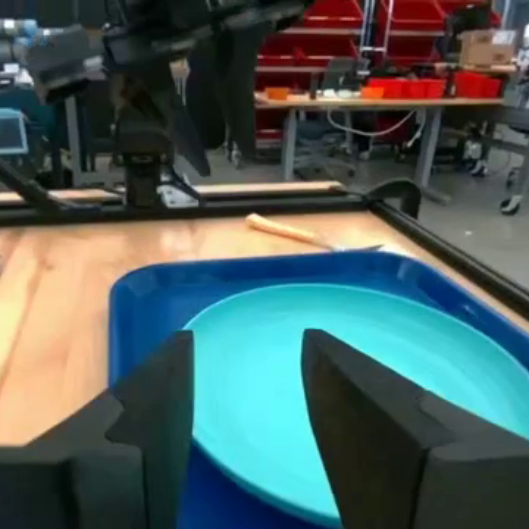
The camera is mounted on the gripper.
**Shift the hand to face the plate seen at (434, 353): how much over and up or down (centimetres)? Round it. Write numbers in words.**
right eighteen centimetres; down fourteen centimetres

